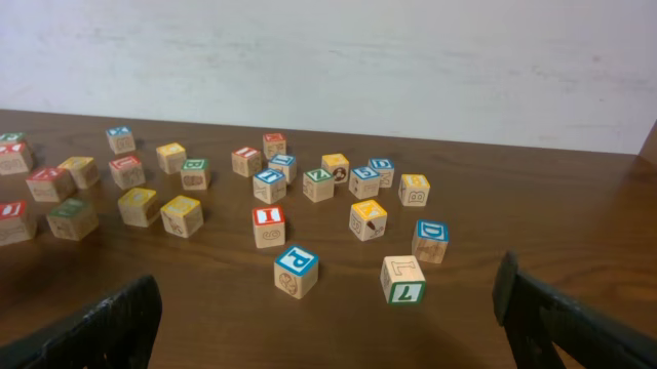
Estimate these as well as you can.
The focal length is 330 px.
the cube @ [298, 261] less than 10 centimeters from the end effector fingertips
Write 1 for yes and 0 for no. 0
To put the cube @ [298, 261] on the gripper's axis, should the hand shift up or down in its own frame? down
